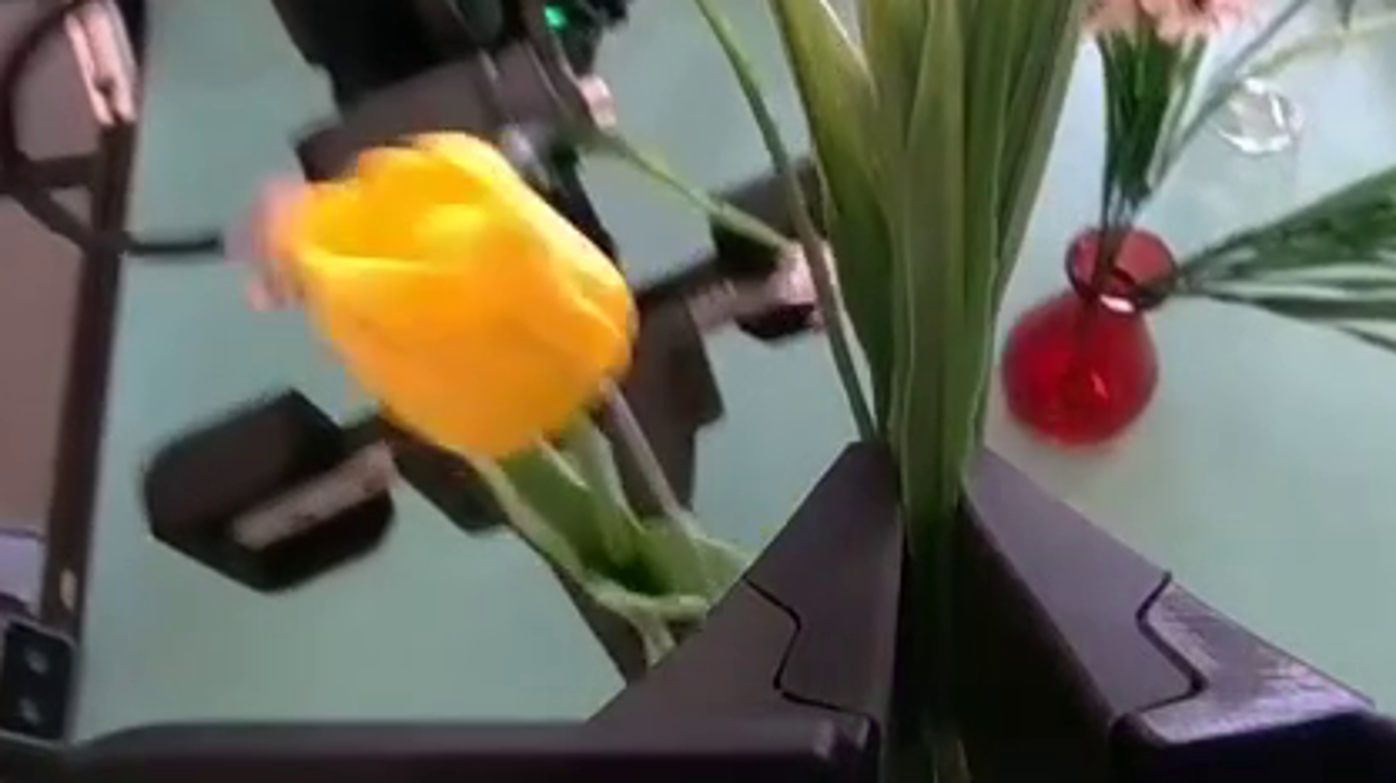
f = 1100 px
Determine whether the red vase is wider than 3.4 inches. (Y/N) N
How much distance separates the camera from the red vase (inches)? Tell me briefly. 18.2 inches or so.
